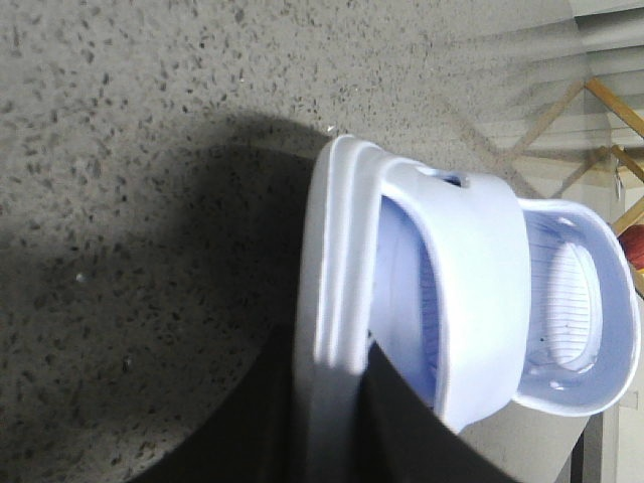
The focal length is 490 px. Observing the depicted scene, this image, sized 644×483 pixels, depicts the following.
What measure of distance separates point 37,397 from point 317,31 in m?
0.145

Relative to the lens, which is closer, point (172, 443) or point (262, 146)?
point (172, 443)

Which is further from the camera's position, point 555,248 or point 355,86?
point 555,248

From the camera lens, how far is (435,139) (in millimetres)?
283

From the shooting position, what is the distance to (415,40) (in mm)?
256

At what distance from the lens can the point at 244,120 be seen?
152mm

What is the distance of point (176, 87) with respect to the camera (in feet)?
0.429

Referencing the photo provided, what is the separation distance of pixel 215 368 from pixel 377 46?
154 millimetres

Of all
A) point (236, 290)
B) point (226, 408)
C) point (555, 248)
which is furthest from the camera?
point (555, 248)

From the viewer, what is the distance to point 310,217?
0.360 ft

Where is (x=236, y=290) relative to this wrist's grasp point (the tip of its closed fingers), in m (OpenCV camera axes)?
(-0.026, -0.012, 0.035)

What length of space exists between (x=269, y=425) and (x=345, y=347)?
0.081 feet

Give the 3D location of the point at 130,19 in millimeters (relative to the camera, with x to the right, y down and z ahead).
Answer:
(-46, -48, 119)

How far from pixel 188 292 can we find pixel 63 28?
70 millimetres

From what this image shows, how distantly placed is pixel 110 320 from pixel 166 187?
0.035 meters

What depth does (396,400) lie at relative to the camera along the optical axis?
82 millimetres

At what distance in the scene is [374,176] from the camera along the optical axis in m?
0.114

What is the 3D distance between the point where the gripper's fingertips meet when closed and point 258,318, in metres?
0.048

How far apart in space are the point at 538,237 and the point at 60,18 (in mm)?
225

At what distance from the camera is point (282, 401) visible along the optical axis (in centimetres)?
8.2

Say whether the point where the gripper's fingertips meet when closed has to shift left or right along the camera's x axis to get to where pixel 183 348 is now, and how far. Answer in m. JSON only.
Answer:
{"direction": "left", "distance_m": 0.037}

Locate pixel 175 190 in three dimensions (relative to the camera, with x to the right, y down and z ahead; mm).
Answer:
(-39, -8, 131)

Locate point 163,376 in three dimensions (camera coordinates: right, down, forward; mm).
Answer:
(-42, 41, 130)

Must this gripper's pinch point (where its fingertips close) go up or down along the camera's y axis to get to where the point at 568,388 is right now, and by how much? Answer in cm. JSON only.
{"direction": "down", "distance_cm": 4.7}

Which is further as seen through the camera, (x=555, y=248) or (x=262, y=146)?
(x=555, y=248)

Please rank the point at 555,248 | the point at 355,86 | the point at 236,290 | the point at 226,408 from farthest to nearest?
the point at 555,248
the point at 355,86
the point at 236,290
the point at 226,408

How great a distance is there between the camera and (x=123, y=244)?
119mm
